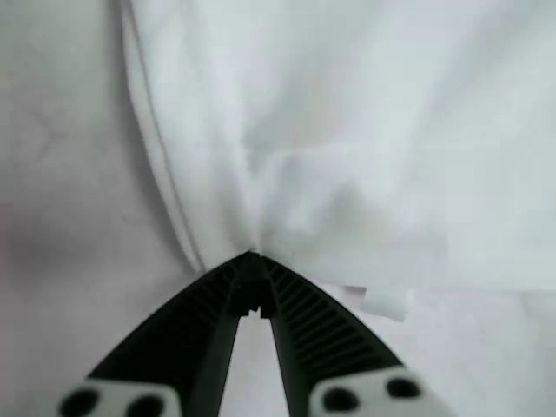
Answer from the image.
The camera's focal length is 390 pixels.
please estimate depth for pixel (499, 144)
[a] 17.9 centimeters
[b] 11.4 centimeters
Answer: [b]
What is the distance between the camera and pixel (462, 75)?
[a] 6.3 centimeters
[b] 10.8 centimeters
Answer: [b]
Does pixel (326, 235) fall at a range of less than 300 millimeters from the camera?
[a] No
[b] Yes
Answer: [b]
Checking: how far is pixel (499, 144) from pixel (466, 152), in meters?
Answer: 0.009 meters
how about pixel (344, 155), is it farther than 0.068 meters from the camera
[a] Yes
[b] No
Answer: [a]
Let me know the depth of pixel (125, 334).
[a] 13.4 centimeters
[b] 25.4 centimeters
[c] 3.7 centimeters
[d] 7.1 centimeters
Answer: [a]
